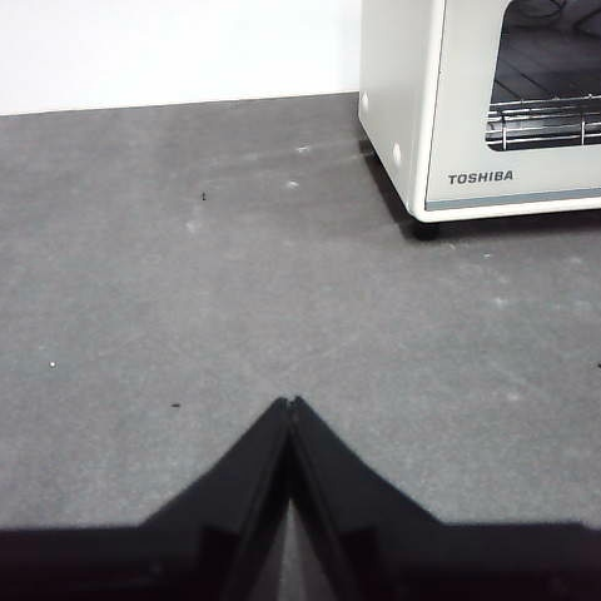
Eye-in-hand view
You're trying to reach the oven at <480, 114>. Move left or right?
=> right
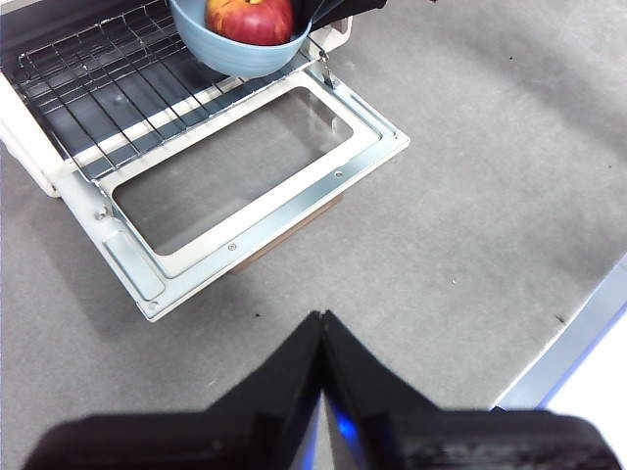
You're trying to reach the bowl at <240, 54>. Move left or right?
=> left
